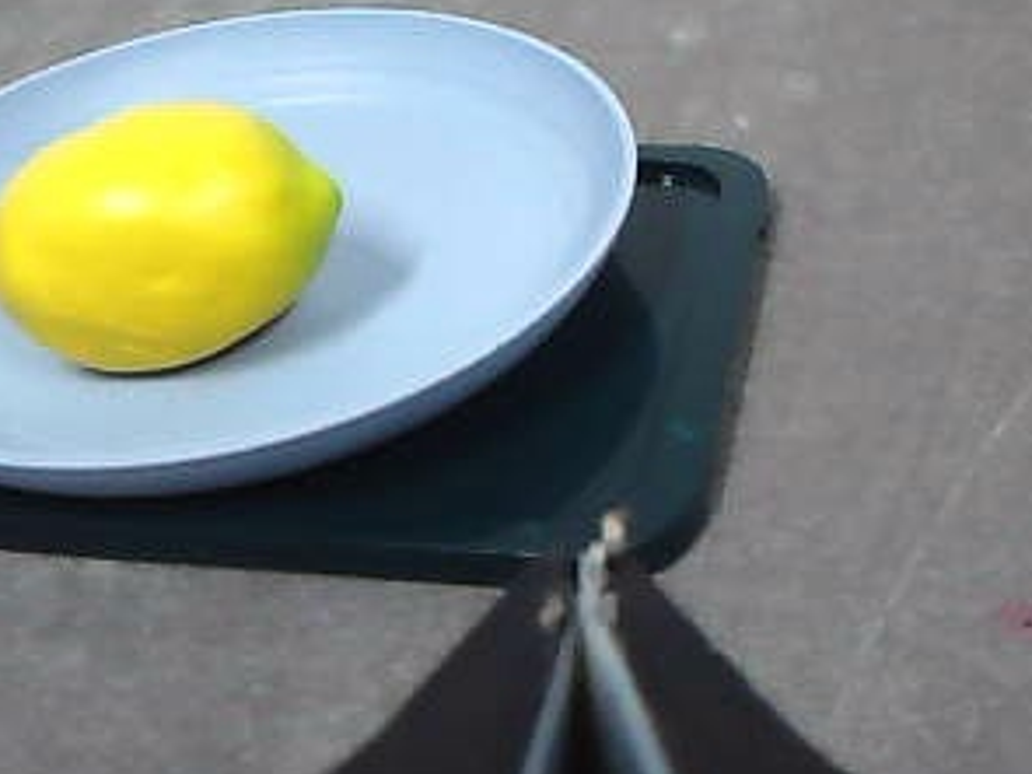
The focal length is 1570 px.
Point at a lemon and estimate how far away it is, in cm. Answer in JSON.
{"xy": [152, 236], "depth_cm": 33.5}
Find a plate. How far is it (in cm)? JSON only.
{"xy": [477, 152], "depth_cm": 42.1}
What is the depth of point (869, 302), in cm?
37.6
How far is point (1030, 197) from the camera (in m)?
0.408
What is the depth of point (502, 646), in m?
0.109
